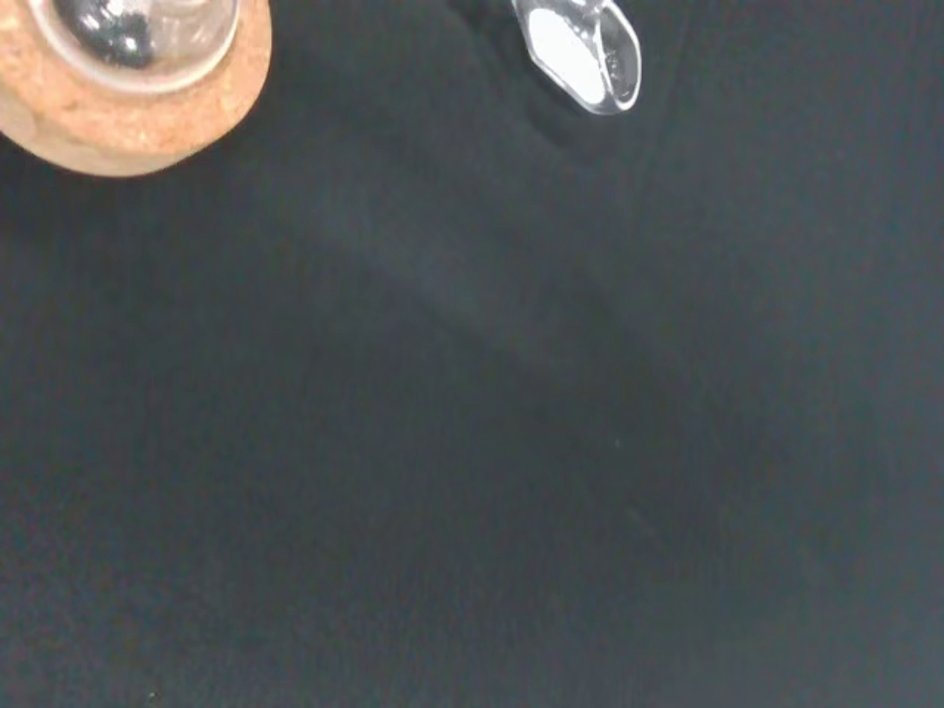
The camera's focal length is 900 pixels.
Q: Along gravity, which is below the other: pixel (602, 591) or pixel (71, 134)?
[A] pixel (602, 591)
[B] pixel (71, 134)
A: A
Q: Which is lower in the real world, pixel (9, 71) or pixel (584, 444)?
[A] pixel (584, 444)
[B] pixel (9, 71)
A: A
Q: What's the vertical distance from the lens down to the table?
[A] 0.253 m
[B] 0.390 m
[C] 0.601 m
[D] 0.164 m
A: A
